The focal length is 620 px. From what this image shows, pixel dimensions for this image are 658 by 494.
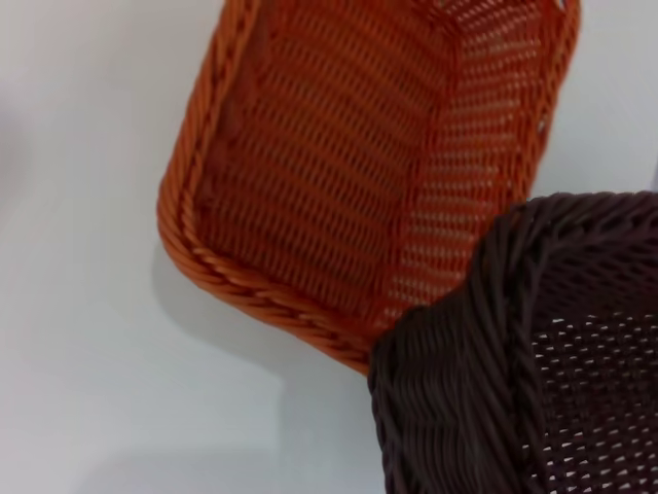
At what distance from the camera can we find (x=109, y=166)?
33.4 centimetres

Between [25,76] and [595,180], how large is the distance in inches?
17.76

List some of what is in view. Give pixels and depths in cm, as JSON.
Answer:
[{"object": "orange basket", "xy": [338, 154], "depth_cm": 39.8}]

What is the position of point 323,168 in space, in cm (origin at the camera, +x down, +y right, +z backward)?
(-5.0, -0.8, -39.0)

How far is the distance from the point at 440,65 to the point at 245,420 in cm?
27.6

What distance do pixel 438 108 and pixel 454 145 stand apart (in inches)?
1.39

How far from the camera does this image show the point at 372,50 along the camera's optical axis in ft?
1.365

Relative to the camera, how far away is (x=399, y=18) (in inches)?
16.86

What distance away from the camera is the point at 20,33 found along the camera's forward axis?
316mm

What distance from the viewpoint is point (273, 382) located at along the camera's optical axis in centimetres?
37.3

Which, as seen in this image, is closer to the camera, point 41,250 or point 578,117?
point 41,250

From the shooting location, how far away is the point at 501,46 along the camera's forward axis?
43.6 cm

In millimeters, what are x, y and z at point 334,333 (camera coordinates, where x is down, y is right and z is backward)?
(41, -1, -298)

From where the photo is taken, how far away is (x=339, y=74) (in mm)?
402

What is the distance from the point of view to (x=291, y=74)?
15.13 inches

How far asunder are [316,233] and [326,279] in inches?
1.16

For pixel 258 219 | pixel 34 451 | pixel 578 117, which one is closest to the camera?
pixel 34 451

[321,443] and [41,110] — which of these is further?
[321,443]
